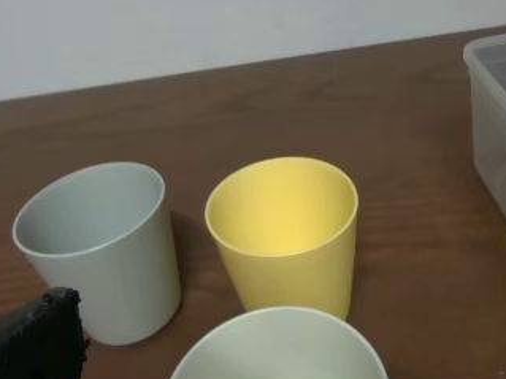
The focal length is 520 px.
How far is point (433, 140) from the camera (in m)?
0.436
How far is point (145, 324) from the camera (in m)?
0.287
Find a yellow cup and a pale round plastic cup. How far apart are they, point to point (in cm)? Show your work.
Yellow cup: pixel (279, 210), depth ≈ 30.0 cm
Pale round plastic cup: pixel (118, 216), depth ≈ 30.8 cm
Offset in the image plane ≈ 9.8 cm
Depth offset = 30.8 - 30.0 = 0.8 cm
Straight-line distance = sqrt(offset in the image plane^2 + depth offset^2) = sqrt(9.8^2 + 0.8^2) = 9.8 cm
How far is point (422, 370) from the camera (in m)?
0.263
